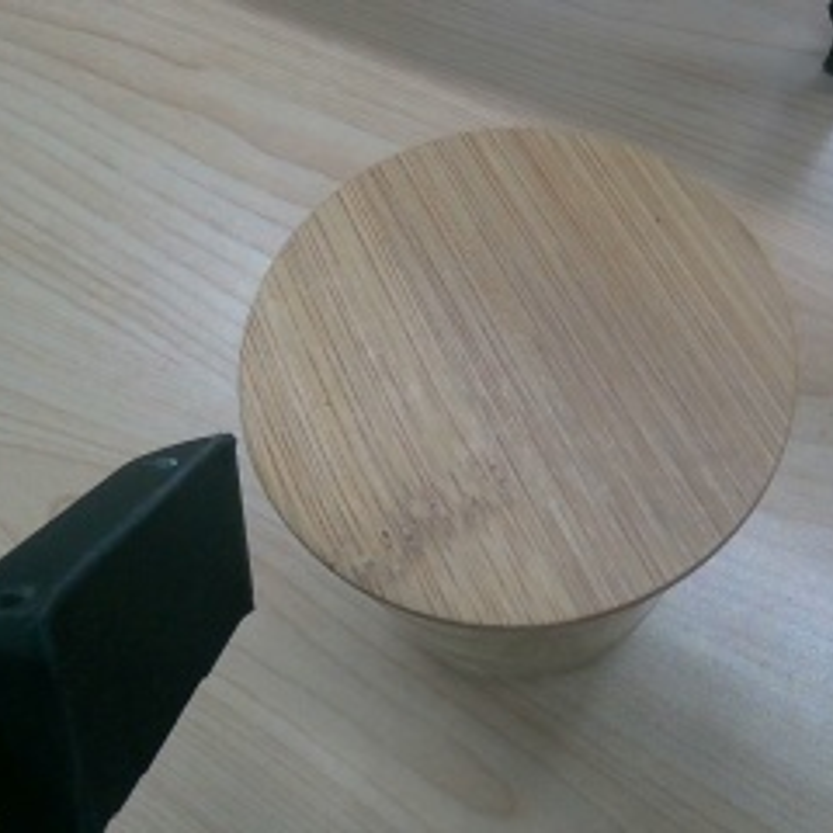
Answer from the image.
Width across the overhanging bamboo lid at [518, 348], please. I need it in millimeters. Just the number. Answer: 71
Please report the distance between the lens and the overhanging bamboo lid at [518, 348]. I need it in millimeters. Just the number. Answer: 100
